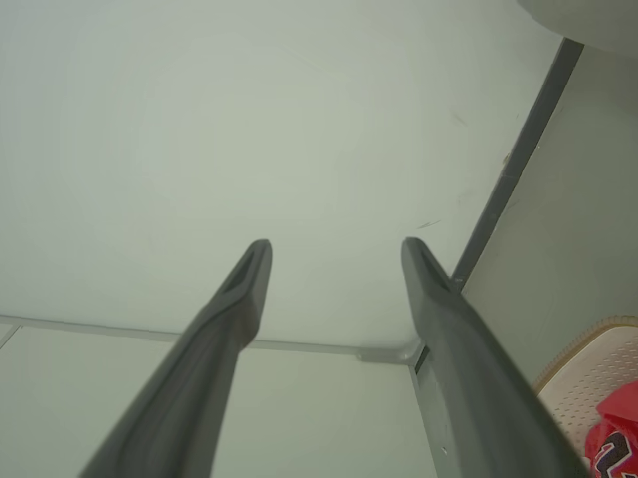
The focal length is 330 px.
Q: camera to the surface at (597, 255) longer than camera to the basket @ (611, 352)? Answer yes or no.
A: yes
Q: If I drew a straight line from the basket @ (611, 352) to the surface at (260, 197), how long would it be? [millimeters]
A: 678
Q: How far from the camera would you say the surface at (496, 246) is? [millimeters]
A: 825
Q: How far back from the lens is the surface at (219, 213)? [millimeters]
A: 804
